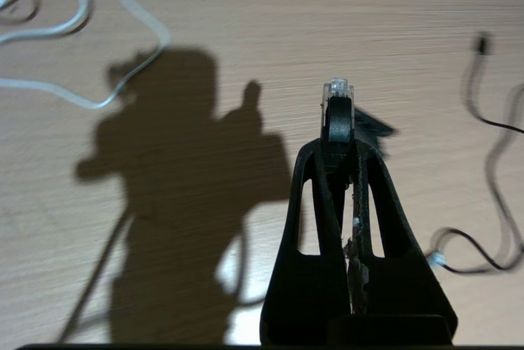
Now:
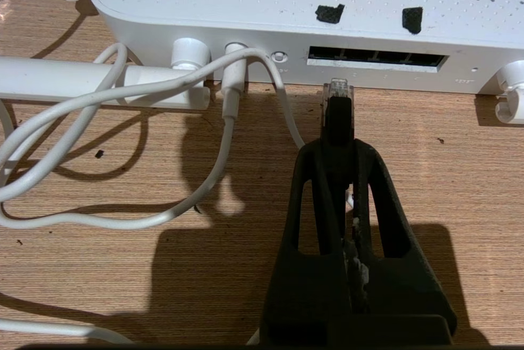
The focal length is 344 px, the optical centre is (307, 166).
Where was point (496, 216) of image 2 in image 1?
[257, 51]
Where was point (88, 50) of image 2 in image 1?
out of view
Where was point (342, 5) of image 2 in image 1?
out of view
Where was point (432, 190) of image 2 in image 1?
[226, 39]
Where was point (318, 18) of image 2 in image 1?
out of view
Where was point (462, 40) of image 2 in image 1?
out of view
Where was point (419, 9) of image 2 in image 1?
out of view
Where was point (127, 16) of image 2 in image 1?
out of view
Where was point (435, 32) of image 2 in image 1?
out of view
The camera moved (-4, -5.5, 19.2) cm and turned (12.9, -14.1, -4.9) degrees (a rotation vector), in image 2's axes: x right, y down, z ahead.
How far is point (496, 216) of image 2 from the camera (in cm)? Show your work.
Match in image 1: (257, 51)
Lens distortion: small
With the camera's turn undone = (257, 51) rotated by (-12.9, 14.1, 4.9) degrees = (349, 133)
Disparity in x = 349 - 496 = -147 px
Pixels from centre = 349 - 307 = 42 px
Depth = (focal length * move right - pixels from centre * move ahead) / disparity = (344 * (-4) - 42 * 19.2) / (-147) = (-1376 - 806.4) / (-147) = -2182.4 / (-147) = 14.8 cm
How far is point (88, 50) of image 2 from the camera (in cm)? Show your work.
Match in image 1: out of view, so can't triangulate
Depth: about 15.3 cm
